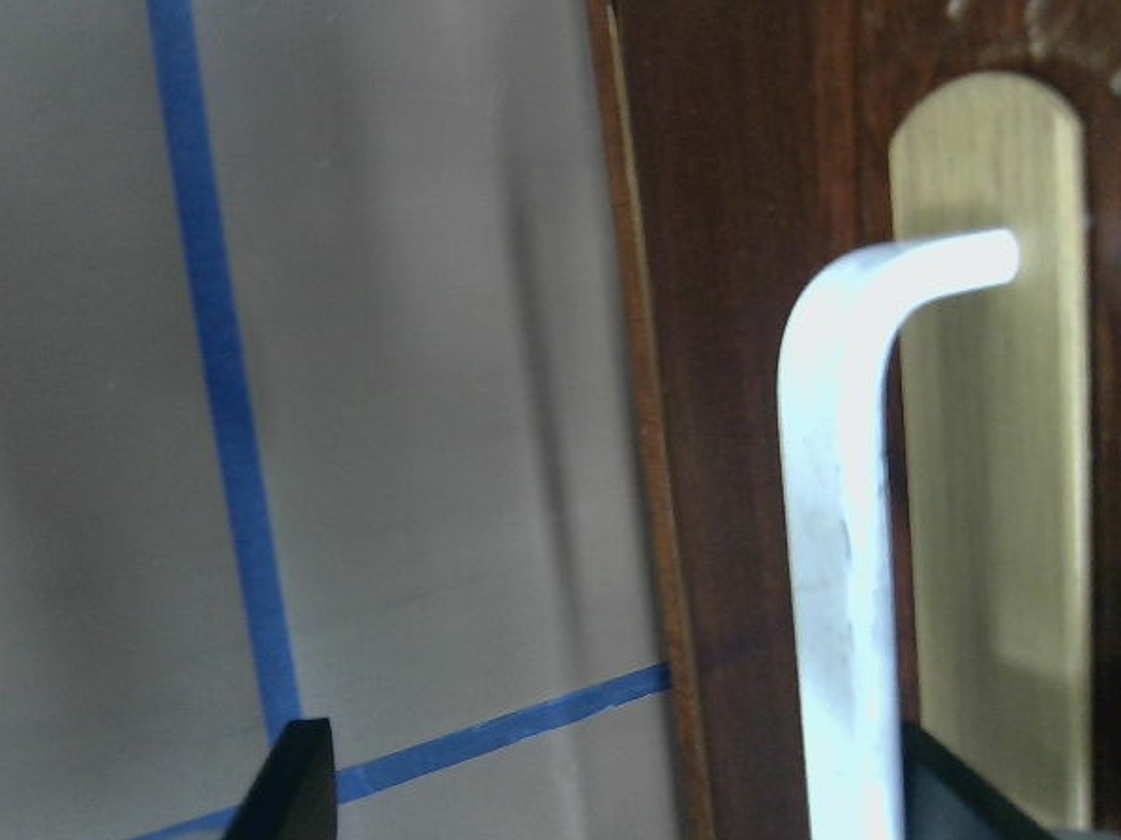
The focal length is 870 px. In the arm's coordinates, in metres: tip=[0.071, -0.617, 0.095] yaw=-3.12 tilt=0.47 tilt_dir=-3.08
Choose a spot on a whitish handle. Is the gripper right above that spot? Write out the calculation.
Whitish handle: pixel (840, 529)
Where the gripper would land: (408, 592)
Error right in the picture ≈ 0.017 m
Error up in the picture ≈ 0.044 m
Picture right, in the arm's axes = (cos(yaw), sin(yaw)) = (cos(-3.12), sin(-3.12)) = (-1.000, -0.022)
Picture up, in the arm's axes = (-sin(yaw), cos(yaw)) = (0.022, -1.000)
Move = error right × picture right + error up × picture up = 0.017 × (-1.000, -0.022) + 0.044 × (0.022, -1.000) = (-0.016, -0.044) m
Goal = tip + move = (0.071, -0.617) + (-0.016, -0.044) = (0.055, -0.661) m
Distance to move = √((-0.016)² + (-0.044)²) = 0.047 m
Lined up (within 0.02 m)? 0.047 ≥ 0.02, so no
